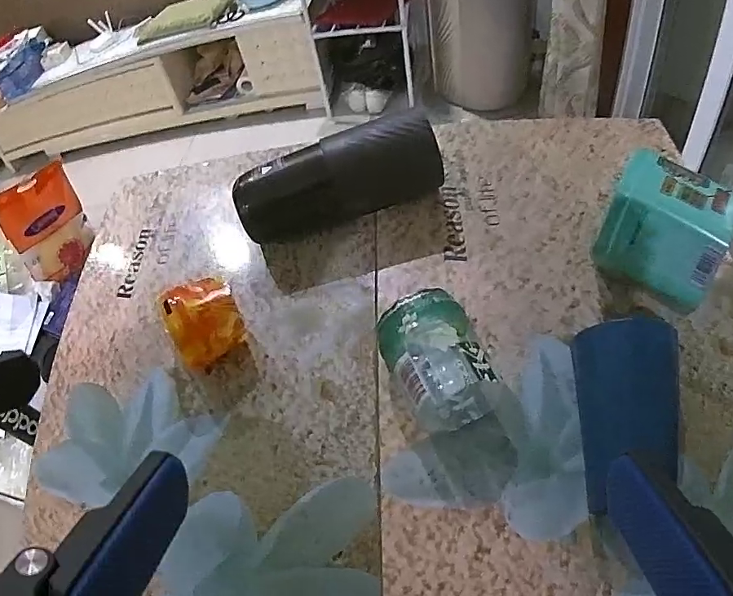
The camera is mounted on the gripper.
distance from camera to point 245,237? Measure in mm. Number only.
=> 461
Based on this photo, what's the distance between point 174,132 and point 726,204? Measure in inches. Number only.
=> 80
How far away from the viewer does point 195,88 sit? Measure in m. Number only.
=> 1.84
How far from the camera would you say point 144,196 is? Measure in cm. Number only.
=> 53
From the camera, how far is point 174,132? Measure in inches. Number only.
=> 75
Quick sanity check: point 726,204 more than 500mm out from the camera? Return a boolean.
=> false
